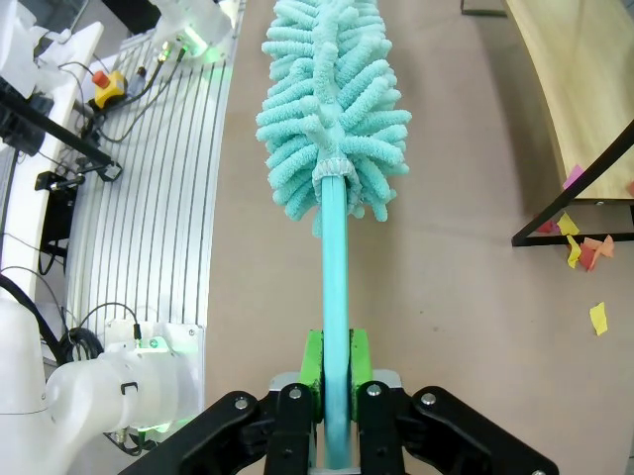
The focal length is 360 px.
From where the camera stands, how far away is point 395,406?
10.1cm

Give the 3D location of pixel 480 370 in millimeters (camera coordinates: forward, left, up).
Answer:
(370, -193, -146)

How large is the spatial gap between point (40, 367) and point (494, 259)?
55.1cm

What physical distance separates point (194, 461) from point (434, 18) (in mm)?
631

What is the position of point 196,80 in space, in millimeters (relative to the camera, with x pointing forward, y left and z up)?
(741, 278, 385)

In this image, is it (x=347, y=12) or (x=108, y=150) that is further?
(x=108, y=150)

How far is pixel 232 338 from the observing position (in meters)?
0.45

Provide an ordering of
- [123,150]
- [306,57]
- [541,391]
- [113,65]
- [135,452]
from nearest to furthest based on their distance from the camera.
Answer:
[306,57], [541,391], [135,452], [123,150], [113,65]

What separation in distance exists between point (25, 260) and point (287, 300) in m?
0.66

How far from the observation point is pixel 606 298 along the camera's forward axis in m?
0.34

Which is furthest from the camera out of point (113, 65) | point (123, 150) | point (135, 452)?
point (113, 65)

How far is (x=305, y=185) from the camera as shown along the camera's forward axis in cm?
15.9

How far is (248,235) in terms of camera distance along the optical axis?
47.1 centimetres

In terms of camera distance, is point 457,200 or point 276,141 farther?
point 457,200

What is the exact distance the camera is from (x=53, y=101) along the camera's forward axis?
2.405 ft

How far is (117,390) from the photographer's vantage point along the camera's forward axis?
417 mm

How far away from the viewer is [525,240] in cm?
38.2

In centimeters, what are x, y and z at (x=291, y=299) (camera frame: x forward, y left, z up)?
(43.9, 3.0, -6.7)

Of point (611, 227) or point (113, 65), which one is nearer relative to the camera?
point (611, 227)

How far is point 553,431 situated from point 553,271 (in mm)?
203

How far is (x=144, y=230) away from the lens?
0.69 meters

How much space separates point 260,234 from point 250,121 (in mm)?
179

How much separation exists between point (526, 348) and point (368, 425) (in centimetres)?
36.7
